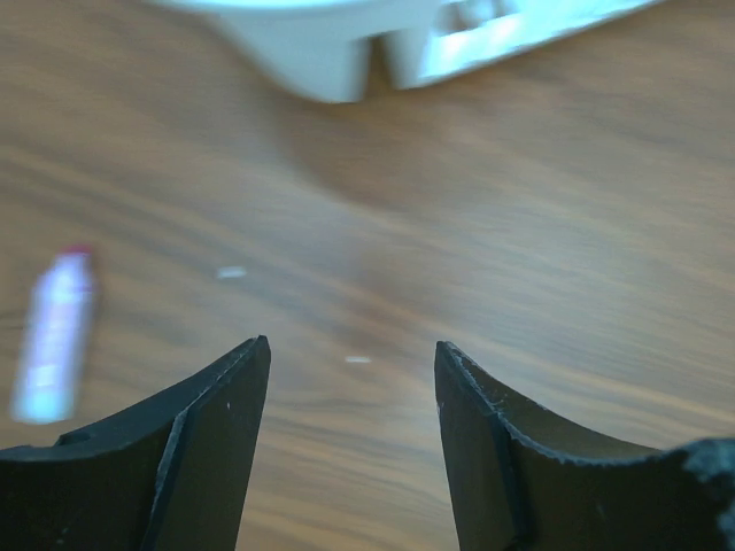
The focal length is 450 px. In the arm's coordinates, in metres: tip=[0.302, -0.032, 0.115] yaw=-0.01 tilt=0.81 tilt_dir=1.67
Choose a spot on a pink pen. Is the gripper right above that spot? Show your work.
Pink pen: at (62, 303)
Spot straight below the gripper: (379, 316)
Error right in the picture ≈ -0.177 m
Error up in the picture ≈ 0.006 m
Picture right, in the arm's axes = (cos(yaw), sin(yaw)) = (cos(-0.01), sin(-0.01)) = (1.000, -0.010)
Picture up, in the arm's axes = (-sin(yaw), cos(yaw)) = (0.010, 1.000)
Move = error right × picture right + error up × picture up = -0.177 × (1.000, -0.010) + 0.006 × (0.010, 1.000) = (-0.177, 0.008) m
Goal = tip + move = (0.302, -0.032) + (-0.177, 0.008) = (0.125, -0.024) m
Distance to move = √((-0.177)² + 0.008²) = 0.177 m
Lined up (within 0.02 m)? 0.177 ≥ 0.02, so no
